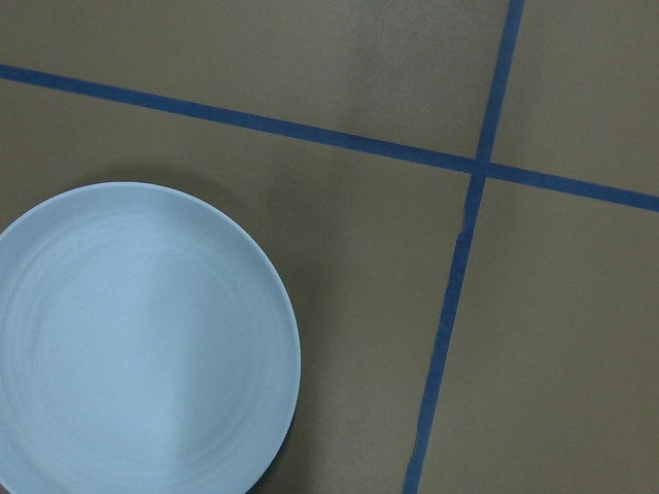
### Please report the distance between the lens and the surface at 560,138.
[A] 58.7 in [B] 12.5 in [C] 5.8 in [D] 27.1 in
B

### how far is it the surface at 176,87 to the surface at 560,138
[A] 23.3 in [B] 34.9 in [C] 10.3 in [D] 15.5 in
C

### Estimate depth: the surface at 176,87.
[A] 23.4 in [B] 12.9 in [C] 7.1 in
B

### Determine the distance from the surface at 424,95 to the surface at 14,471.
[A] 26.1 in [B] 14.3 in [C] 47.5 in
B

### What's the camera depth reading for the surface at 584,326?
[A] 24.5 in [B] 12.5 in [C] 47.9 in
B

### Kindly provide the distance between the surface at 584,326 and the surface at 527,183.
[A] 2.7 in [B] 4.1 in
B

